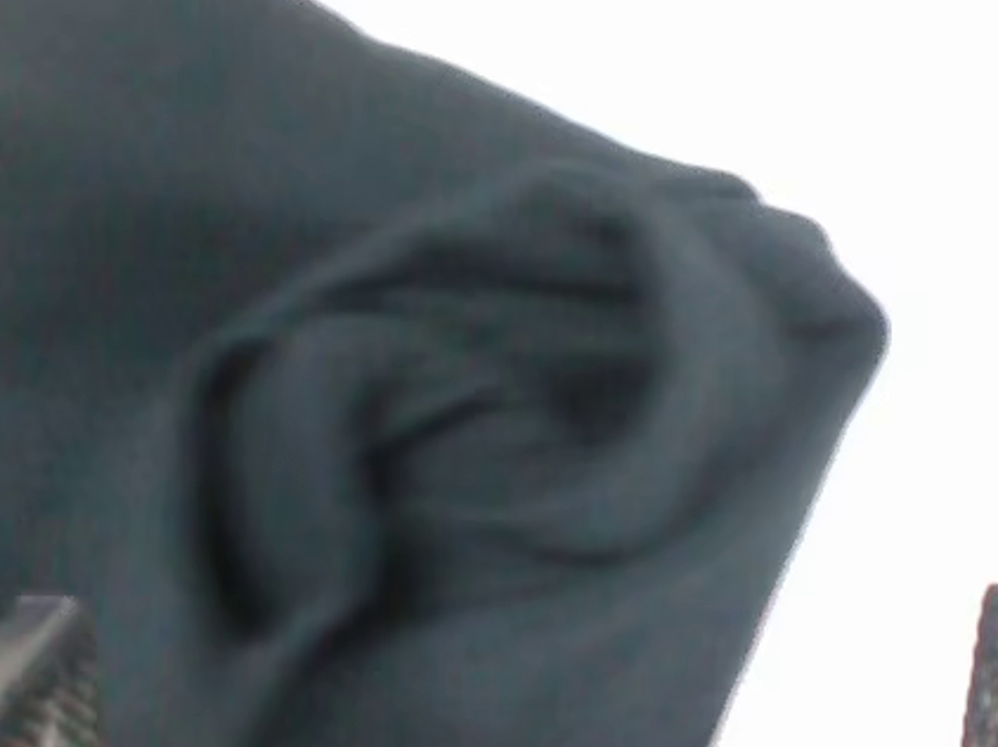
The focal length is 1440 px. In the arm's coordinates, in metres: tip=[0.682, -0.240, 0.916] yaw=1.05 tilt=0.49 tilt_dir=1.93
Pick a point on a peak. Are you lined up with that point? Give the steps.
Peak: at (523, 379)
Spot straight below the gripper: (178, 458)
Error right in the image ≈ 0.071 m
Error up in the image ≈ 0.014 m
Image right, in the arm's axes = (cos(yaw), sin(yaw)) = (cos(1.05), sin(1.05)) = (0.498, 0.867)
Image up, in the arm's axes = (-sin(yaw), cos(yaw)) = (-0.867, 0.498)
Move = error right · image right + error up · image up = 0.071 · (0.498, 0.867) + 0.014 · (-0.867, 0.498) = (0.023, 0.069) m
New position = tip + move = (0.682, -0.240) + (0.023, 0.069) = (0.705, -0.171) m
Length of the move = √(0.023² + 0.069²) = 0.073 m
Lined up (within 0.02 m)? 0.073 ≥ 0.02, so no
